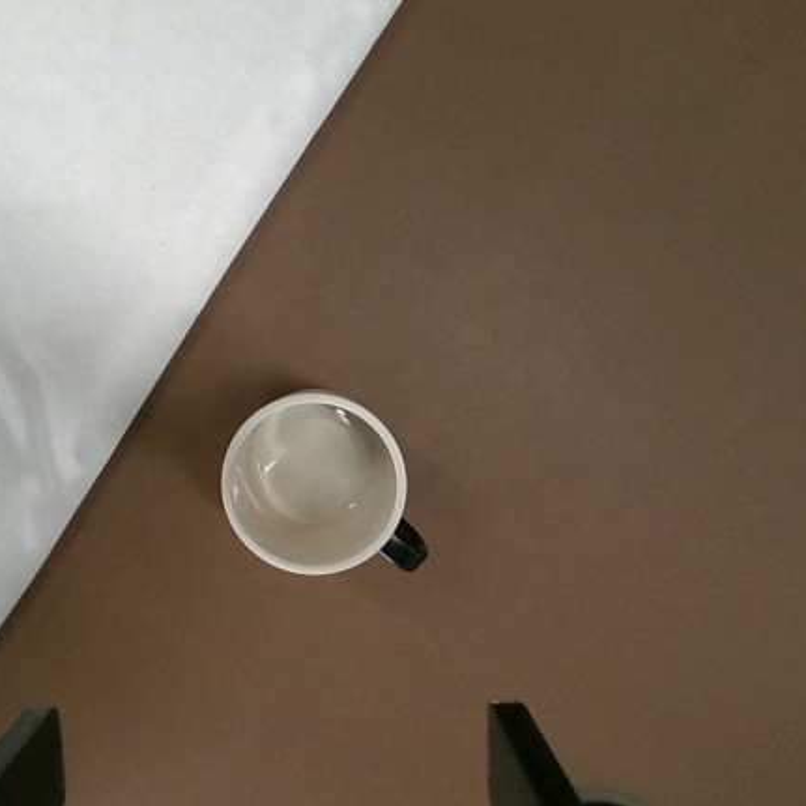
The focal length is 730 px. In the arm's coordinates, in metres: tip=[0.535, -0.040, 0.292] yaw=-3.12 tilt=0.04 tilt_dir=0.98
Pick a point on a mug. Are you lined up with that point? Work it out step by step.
Mug: pixel (313, 477)
Spot straight below the gripper: (313, 476)
Gap right in the image ~ 0.000 m
Gap up in the image ~ -0.001 m
Image right, in the arm's axes = (cos(yaw), sin(yaw)) = (cos(-3.12), sin(-3.12)) = (-1.000, -0.022)
Image up, in the arm's axes = (-sin(yaw), cos(yaw)) = (0.022, -1.000)
Move = gap right * image right + gap up * image up = 0.000 * (-1.000, -0.022) + (-0.001) * (0.022, -1.000) = (0.000, 0.001) m
Target = tip + move = (0.535, -0.040) + (0.000, 0.001) = (0.535, -0.039) m
Length of the move = sqrt(0.000**2 + 0.001**2) = 0.001 m
Lined up (within 0.02 m)? 0.001 < 0.02, so yes
